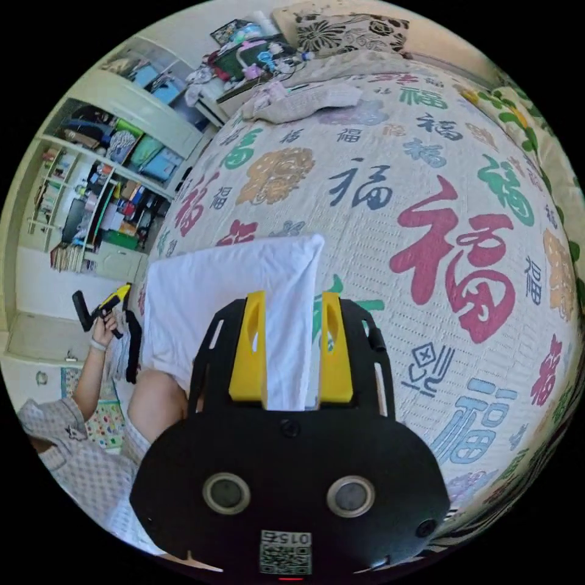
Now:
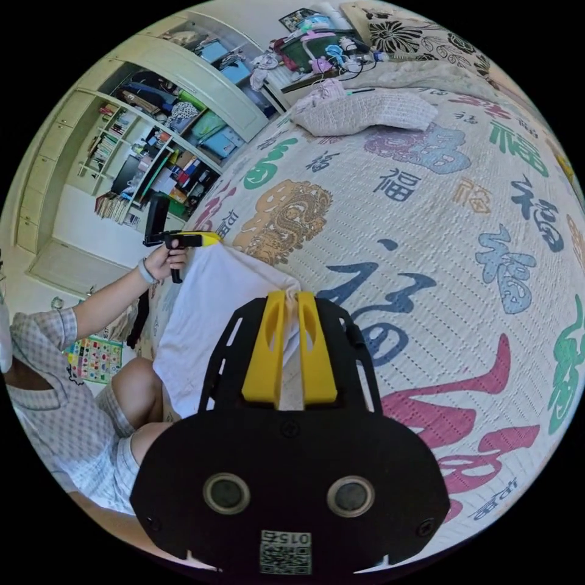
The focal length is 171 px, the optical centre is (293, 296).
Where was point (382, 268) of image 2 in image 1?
[361, 169]
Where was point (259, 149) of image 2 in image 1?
[224, 145]
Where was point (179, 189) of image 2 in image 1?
[128, 222]
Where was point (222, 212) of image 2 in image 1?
[210, 193]
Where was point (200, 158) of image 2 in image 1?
[144, 184]
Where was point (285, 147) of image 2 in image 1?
[254, 135]
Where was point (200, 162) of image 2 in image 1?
[145, 188]
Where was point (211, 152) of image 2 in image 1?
[152, 177]
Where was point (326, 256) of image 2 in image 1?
[324, 175]
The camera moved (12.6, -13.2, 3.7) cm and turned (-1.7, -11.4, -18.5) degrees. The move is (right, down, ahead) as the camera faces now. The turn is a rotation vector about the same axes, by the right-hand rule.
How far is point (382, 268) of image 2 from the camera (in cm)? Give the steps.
Match in image 1: (361, 169)
Lens distortion: too large to triangulate
Depth by eye ≈ 14.2 cm
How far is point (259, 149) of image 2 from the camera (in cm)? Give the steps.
Match in image 1: (224, 145)
Lens distortion: too large to triangulate
Depth by eye ≈ 39.9 cm
